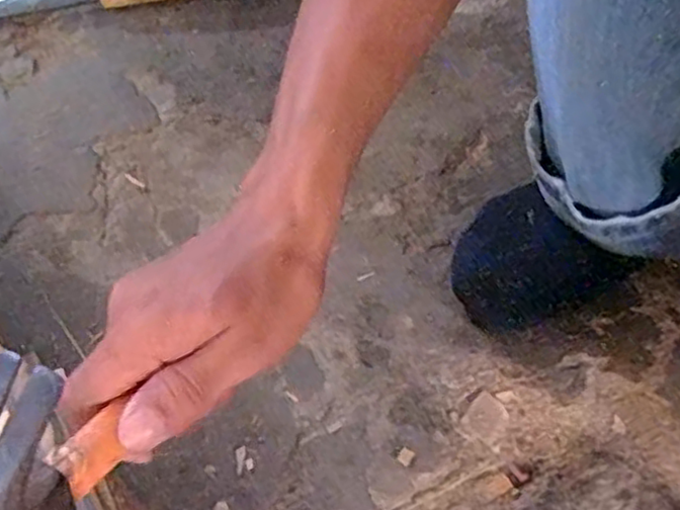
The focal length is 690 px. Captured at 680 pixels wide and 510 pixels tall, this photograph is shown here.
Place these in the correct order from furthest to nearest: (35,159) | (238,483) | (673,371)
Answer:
(35,159) → (673,371) → (238,483)

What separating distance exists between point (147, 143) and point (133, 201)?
5.1 centimetres

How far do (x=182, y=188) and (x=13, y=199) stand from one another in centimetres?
11.9

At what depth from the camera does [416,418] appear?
407mm

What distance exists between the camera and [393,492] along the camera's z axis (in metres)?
0.385

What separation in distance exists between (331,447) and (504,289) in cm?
15.3

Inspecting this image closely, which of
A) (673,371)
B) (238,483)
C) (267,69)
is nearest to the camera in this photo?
(238,483)

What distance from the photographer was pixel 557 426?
0.418 metres

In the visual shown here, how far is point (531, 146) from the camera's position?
1.301ft

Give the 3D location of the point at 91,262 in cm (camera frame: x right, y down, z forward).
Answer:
(-16.7, 0.5, 45.3)

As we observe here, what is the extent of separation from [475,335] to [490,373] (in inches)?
1.00

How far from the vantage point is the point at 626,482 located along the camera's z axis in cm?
39.6

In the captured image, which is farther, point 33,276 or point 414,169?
point 414,169

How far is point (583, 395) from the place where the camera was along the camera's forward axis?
0.425 meters

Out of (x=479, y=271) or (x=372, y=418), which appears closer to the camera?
(x=372, y=418)

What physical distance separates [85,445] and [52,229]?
0.265m

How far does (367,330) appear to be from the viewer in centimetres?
43.3

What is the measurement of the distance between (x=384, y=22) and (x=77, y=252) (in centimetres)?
27.3

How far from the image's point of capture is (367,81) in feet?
0.980

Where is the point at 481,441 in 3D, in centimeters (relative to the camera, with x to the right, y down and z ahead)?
(8.1, 10.8, 41.2)

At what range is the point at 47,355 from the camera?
41.3cm

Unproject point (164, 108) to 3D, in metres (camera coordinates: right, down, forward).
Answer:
(-0.137, -0.114, 0.523)

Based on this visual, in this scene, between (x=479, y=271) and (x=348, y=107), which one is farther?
(x=479, y=271)
